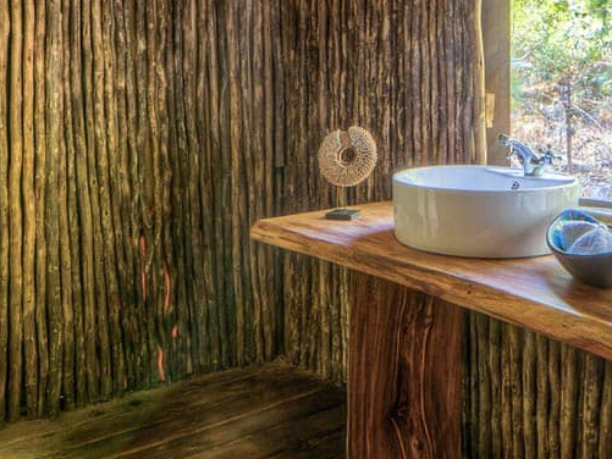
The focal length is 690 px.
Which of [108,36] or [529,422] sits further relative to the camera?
[108,36]

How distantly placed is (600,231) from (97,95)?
219 cm

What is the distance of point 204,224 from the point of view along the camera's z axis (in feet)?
11.0

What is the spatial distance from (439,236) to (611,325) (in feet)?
2.07

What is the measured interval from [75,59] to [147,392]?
1.51 meters

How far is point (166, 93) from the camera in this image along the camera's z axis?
3160mm

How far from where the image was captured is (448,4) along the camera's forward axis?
8.01 ft

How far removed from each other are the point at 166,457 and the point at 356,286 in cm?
103

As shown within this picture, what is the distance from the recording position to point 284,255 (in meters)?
3.48

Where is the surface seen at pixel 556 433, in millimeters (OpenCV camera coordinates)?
(848, 678, 2298)

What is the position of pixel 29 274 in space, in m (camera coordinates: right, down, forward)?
(-1.10, 0.17, 2.97)

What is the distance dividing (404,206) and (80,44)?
1.71 m

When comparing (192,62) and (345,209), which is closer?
(345,209)

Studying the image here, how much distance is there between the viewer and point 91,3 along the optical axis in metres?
2.93

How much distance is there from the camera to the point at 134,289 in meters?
3.23

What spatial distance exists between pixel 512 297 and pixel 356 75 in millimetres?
1587

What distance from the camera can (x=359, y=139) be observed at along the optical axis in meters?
2.57

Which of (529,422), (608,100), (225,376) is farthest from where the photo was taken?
(225,376)

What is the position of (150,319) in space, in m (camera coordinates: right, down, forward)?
(-0.68, 0.40, 3.29)

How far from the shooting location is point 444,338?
2.39 meters

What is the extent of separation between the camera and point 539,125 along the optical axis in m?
2.85

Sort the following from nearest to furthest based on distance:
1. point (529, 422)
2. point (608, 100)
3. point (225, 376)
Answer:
1. point (529, 422)
2. point (608, 100)
3. point (225, 376)

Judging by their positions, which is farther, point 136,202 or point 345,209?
point 136,202
